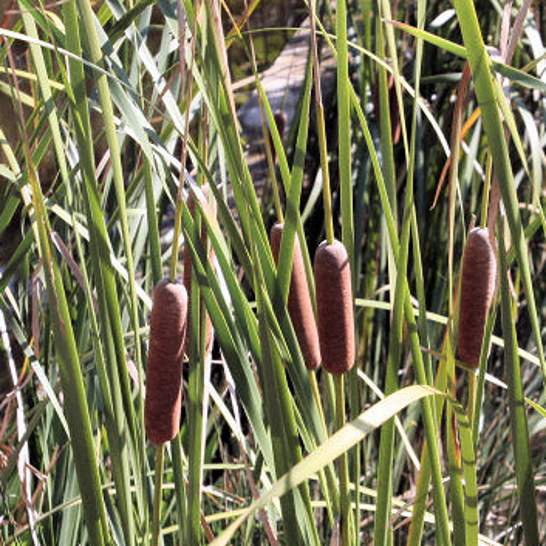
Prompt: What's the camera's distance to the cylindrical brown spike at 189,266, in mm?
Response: 1563 mm

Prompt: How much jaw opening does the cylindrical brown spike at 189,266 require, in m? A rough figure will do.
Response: 0.03 m

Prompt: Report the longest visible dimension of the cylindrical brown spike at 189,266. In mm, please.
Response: 170 mm

